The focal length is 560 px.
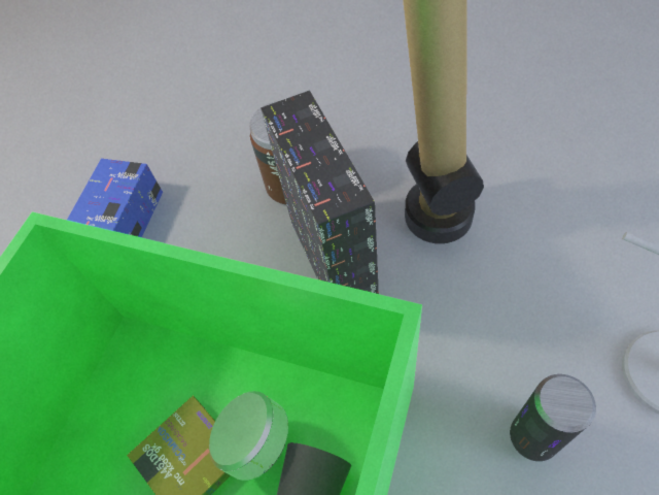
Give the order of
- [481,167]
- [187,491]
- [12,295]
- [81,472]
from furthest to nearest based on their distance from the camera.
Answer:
[481,167]
[81,472]
[187,491]
[12,295]

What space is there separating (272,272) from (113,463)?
0.329m

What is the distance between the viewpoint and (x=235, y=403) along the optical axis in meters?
0.599

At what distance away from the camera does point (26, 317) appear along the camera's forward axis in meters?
0.570

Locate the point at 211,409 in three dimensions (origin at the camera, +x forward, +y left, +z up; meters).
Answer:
(0.660, 0.140, -0.192)

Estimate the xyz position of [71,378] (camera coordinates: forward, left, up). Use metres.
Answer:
(0.661, 0.306, -0.156)

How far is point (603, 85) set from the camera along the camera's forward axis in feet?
2.889

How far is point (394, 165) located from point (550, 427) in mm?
451

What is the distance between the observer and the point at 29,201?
86.5cm

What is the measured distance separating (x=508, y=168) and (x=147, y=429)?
597mm

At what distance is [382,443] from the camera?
16.25 inches

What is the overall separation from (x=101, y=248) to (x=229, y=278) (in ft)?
0.461

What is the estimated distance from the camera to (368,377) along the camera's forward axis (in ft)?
2.091

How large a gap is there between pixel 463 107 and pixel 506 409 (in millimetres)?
338

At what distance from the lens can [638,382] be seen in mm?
620

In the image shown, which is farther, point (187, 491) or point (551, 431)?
point (187, 491)

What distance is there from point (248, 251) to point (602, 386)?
473 mm

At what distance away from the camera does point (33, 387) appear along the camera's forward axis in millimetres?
602

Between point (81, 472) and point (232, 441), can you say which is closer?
point (232, 441)

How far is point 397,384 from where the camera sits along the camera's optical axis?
435mm

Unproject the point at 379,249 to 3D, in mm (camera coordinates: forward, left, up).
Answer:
(760, -68, -2)

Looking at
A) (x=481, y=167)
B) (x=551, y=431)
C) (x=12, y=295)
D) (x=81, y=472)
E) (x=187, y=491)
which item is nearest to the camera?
(x=551, y=431)
